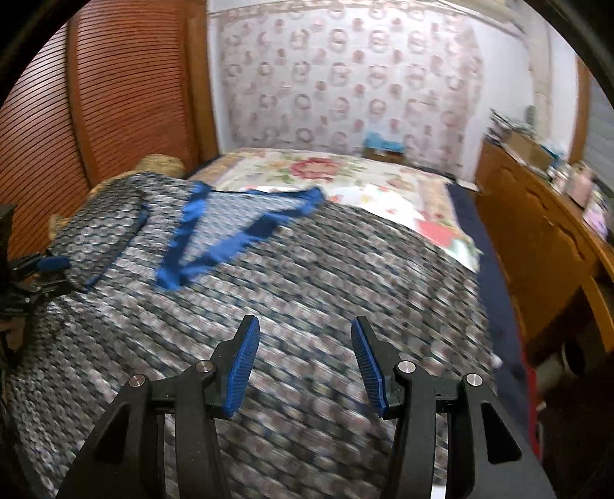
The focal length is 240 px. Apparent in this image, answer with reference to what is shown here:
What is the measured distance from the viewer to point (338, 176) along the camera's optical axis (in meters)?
1.019

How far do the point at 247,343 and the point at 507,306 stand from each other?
67.6cm

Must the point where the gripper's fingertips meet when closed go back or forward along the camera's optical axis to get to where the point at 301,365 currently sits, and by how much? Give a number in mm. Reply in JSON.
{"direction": "forward", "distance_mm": 24}

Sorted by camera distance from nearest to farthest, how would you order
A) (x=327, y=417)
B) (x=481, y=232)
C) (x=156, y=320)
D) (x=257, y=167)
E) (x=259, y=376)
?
1. (x=327, y=417)
2. (x=259, y=376)
3. (x=156, y=320)
4. (x=481, y=232)
5. (x=257, y=167)

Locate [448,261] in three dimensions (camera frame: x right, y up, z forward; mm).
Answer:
(148, 0, 221)

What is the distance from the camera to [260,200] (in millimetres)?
326

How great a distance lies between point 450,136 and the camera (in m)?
1.401

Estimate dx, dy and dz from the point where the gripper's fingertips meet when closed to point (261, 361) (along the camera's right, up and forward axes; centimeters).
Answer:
(-3.4, -3.4, 2.6)

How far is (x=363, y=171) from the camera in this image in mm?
1076

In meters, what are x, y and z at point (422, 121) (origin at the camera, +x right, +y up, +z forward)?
(0.866, 1.050, 1.421)

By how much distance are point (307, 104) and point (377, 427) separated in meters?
2.013

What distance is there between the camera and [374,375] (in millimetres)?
77

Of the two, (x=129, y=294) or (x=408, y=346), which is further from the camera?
(x=129, y=294)

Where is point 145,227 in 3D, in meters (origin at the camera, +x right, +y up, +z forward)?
(-0.226, 0.047, 0.273)

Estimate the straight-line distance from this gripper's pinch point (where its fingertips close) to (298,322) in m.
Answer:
0.054

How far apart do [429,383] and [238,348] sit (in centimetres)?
7.3

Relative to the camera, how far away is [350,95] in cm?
147.2

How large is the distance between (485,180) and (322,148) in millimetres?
1353

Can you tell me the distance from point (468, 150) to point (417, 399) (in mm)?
2058

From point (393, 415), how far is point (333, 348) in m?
0.101

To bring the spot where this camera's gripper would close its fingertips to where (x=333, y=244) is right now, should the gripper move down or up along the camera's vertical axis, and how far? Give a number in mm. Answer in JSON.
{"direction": "up", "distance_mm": 54}

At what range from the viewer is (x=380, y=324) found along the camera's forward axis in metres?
0.174

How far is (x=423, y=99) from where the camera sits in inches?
51.46

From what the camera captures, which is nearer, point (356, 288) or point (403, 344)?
point (403, 344)

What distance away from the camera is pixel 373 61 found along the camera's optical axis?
1.231 meters

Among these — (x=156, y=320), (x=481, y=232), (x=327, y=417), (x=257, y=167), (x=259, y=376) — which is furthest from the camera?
(x=257, y=167)

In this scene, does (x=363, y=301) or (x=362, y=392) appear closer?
(x=362, y=392)
